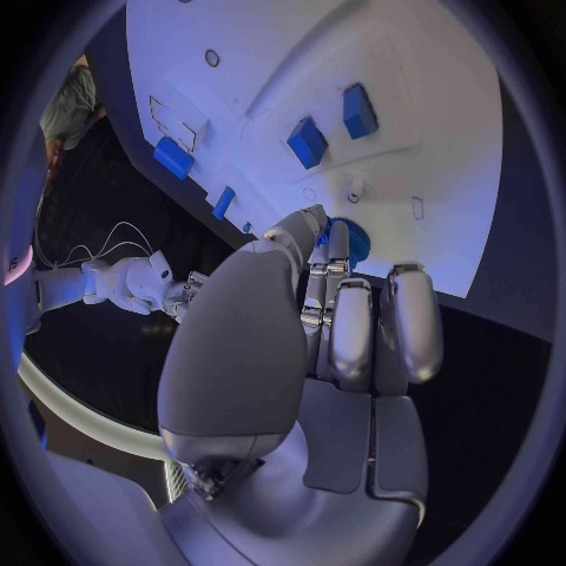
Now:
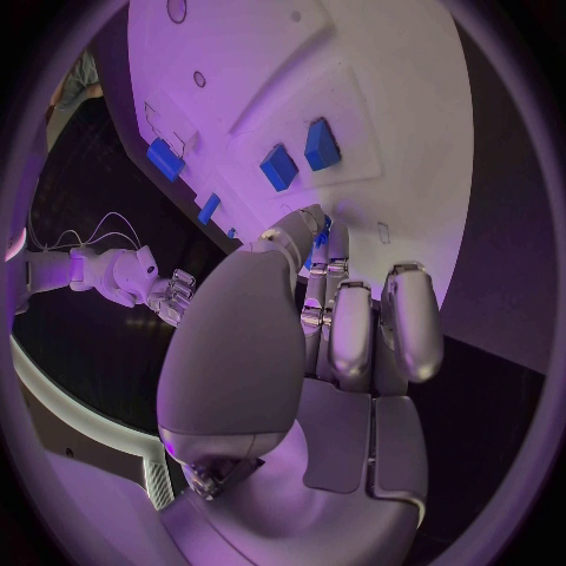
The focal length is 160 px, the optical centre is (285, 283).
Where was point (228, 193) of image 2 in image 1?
[243, 185]
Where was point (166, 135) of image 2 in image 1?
[174, 129]
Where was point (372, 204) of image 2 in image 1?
[406, 177]
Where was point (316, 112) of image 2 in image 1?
[351, 78]
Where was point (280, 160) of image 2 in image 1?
[309, 134]
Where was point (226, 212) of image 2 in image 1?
[242, 206]
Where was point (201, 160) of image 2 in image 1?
[212, 153]
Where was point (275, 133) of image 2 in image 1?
[301, 106]
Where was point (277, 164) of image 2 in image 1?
[307, 138]
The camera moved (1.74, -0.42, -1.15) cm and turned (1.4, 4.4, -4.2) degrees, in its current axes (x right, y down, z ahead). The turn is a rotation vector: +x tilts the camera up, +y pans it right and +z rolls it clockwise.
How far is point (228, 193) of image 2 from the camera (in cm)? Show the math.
Match in image 1: (243, 185)
Lens distortion: too large to triangulate
Depth by eye: about 20.5 cm
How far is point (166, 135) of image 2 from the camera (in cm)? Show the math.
Match in image 1: (174, 129)
Lens distortion: too large to triangulate
Depth by eye: about 12.9 cm
